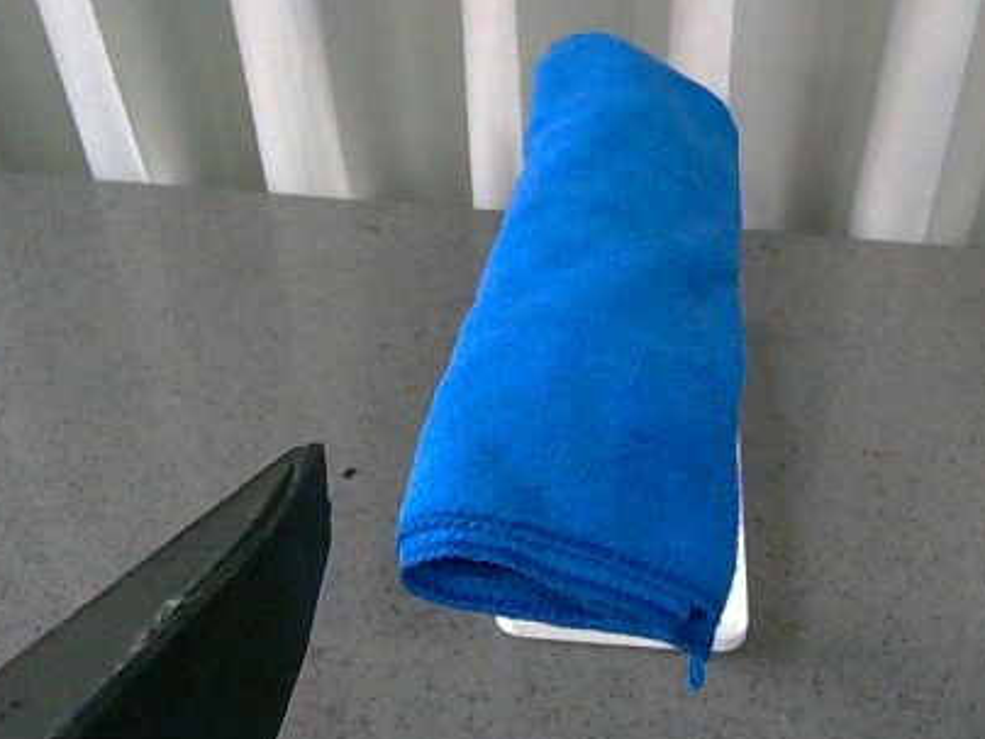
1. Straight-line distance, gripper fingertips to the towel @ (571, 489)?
~180 millimetres
